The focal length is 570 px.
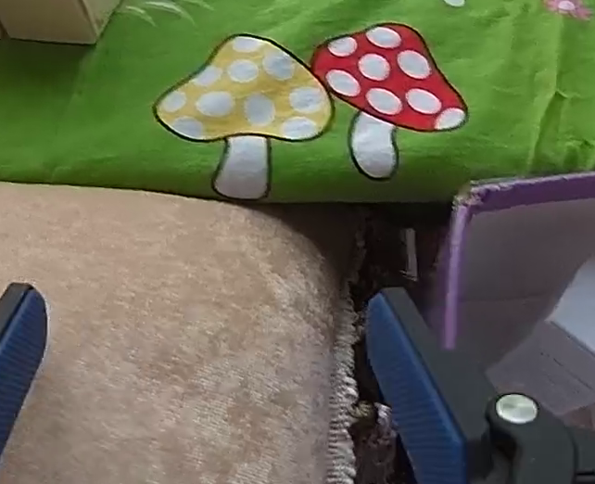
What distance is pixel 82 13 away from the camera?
0.686ft

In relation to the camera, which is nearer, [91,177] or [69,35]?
[91,177]

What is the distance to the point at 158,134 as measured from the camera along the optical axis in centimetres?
20.2

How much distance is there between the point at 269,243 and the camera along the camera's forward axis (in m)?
0.188

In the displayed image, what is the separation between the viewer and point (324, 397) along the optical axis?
0.568 ft

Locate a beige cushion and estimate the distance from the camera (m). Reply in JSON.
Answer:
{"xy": [153, 399], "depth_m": 0.126}

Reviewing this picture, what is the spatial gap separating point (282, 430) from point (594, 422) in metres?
0.175

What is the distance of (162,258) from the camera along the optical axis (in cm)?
15.7

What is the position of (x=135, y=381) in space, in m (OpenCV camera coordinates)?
(-0.036, 0.033, 0.127)

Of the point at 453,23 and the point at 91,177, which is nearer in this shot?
the point at 91,177

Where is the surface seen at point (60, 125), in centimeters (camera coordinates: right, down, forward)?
(-9.2, -4.4, 20.6)

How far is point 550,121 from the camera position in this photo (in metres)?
0.197

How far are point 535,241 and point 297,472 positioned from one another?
4.84 inches

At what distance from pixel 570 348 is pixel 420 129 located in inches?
3.85

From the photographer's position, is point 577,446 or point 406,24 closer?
point 577,446

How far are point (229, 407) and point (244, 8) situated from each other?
171mm

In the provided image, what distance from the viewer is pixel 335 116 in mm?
203

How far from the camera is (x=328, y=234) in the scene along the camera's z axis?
21.4 cm
